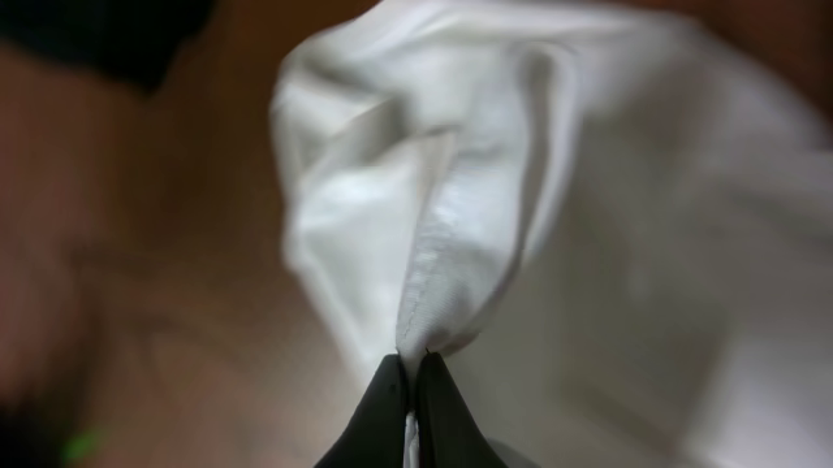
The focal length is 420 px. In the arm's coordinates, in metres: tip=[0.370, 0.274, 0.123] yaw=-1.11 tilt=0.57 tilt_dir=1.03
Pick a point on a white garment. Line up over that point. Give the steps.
White garment: at (556, 170)
Going straight down, the gripper lands at: (496, 311)
Offset right in the picture ~ 0.030 m
Offset up in the picture ~ 0.070 m
Picture right, in the arm's axes = (cos(yaw), sin(yaw)) = (cos(-1.11), sin(-1.11)) = (0.445, -0.896)
Picture up, in the arm's axes = (-sin(yaw), cos(yaw)) = (0.896, 0.445)
Move = offset right * picture right + offset up * picture up = 0.030 * (0.445, -0.896) + 0.070 * (0.896, 0.445) = (0.076, 0.004) m
Target = tip + move = (0.370, 0.274) + (0.076, 0.004) = (0.446, 0.278) m
Distance to move = sqrt(0.076**2 + 0.004**2) = 0.076 m
Lined up to begin with (within 0.02 m)? 0.076 >= 0.02, so no
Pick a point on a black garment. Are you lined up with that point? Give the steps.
Black garment: at (117, 37)
Going straight down, the gripper lands at: (496, 311)
Offset right in the picture ~ -0.247 m
Offset up in the picture ~ 0.173 m
Picture right, in the arm's axes = (cos(yaw), sin(yaw)) = (cos(-1.11), sin(-1.11)) = (0.445, -0.896)
Picture up, in the arm's axes = (-sin(yaw), cos(yaw)) = (0.896, 0.445)
Move = offset right * picture right + offset up * picture up = -0.247 * (0.445, -0.896) + 0.173 * (0.896, 0.445) = (0.045, 0.298) m
Target = tip + move = (0.370, 0.274) + (0.045, 0.298) = (0.415, 0.572) m
Distance to move = sqrt(0.045**2 + 0.298**2) = 0.301 m
Lined up (within 0.02 m)? 0.301 >= 0.02, so no
